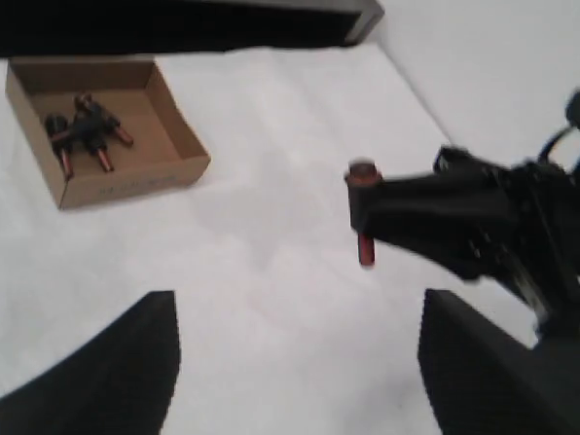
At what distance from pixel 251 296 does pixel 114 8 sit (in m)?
0.371

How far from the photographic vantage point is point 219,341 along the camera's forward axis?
462 millimetres

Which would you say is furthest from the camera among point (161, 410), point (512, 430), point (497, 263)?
point (497, 263)

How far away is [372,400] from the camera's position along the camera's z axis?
51.8 centimetres

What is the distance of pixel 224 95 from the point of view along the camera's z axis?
633 mm

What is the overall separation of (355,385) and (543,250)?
0.323 m

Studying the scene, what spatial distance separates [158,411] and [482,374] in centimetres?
6.6

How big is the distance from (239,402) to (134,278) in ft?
0.484

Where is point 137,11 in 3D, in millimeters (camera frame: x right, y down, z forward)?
(-185, -251, 580)

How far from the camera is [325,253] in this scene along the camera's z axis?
586mm

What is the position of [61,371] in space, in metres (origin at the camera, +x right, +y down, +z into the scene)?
(-0.037, 0.025, 0.080)

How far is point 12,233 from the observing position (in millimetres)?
414

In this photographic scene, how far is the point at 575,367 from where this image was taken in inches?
7.92

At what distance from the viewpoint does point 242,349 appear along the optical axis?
470 millimetres

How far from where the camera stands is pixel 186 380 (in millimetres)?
430

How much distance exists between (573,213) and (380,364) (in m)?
0.335

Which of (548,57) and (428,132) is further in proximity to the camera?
(428,132)

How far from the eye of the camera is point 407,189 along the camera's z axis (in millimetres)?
266

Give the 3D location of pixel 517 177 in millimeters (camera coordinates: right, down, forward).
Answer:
(128, -23, 271)

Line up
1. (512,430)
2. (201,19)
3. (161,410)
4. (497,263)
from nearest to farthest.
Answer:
(512,430) < (161,410) < (497,263) < (201,19)

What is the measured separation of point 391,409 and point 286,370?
13.1 centimetres

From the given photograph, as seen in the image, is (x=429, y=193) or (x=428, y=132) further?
(x=428, y=132)

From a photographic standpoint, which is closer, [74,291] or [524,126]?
[74,291]
